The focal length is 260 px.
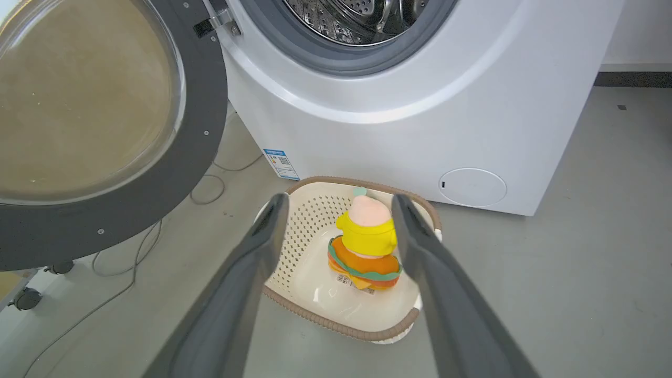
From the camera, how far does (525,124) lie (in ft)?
1.138

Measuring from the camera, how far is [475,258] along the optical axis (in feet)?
1.575

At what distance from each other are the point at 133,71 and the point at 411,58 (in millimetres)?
392

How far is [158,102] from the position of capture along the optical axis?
1.272 feet

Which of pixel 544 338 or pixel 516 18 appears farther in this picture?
pixel 544 338

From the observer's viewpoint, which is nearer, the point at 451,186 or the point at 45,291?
the point at 451,186

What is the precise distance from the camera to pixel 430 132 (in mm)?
418

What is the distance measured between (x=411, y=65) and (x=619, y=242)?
477 mm

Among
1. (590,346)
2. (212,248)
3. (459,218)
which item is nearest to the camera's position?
(590,346)

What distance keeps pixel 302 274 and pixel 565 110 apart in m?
0.509

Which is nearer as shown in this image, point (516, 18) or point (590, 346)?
point (516, 18)

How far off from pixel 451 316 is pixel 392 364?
432 millimetres

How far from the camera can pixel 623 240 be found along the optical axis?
42.7 centimetres

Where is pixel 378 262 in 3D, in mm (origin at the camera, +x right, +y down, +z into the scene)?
(77, 134, 447)

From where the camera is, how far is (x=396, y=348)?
1.381 feet

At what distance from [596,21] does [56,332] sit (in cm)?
119.3

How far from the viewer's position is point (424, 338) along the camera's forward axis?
418mm

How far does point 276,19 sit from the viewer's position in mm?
418

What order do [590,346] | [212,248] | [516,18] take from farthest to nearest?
1. [212,248]
2. [590,346]
3. [516,18]

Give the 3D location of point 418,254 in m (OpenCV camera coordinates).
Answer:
(0.027, 0.022, 0.083)

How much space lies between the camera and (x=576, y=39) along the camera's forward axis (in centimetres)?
25.6

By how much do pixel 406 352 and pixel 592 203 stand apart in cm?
45.7

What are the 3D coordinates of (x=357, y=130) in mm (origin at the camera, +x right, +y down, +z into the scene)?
(44, -102, 478)
